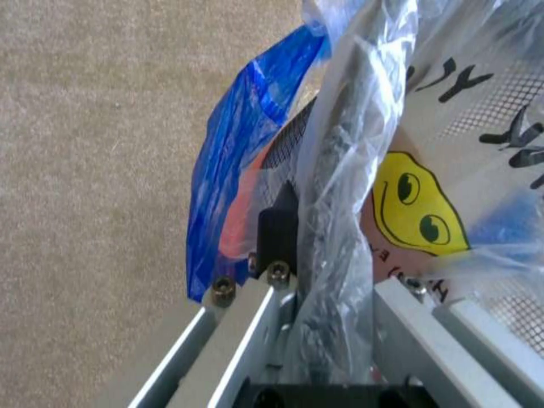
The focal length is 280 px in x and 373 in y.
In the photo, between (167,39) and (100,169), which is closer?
(100,169)

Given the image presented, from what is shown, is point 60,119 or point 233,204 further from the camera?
point 60,119

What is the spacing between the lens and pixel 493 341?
7.4cm

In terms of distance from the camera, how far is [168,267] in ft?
1.256

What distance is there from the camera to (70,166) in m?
0.363

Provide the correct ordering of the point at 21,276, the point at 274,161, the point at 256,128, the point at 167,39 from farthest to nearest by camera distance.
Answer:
the point at 167,39 > the point at 21,276 > the point at 256,128 > the point at 274,161

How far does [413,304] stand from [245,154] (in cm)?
12.6

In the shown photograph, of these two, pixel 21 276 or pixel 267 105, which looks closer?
pixel 267 105

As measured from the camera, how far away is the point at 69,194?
356mm

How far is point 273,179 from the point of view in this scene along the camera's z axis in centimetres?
15.4

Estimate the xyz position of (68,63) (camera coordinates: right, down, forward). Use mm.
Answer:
(-291, -151, 392)

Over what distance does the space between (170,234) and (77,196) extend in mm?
122

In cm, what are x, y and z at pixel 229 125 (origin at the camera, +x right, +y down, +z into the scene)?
(-3.0, -4.1, 19.5)

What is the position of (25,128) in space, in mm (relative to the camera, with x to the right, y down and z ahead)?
(-316, -72, 353)

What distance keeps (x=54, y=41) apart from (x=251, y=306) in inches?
18.70

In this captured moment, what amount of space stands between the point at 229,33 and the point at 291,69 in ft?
1.291

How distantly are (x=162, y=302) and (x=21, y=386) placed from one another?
152mm

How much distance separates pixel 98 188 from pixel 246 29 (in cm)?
35.5

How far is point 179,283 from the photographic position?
0.385 metres

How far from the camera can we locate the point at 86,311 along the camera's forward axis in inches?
13.15

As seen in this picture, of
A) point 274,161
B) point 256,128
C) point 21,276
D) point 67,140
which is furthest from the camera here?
point 67,140

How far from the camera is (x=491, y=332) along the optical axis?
75 mm

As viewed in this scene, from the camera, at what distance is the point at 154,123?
42.3 centimetres
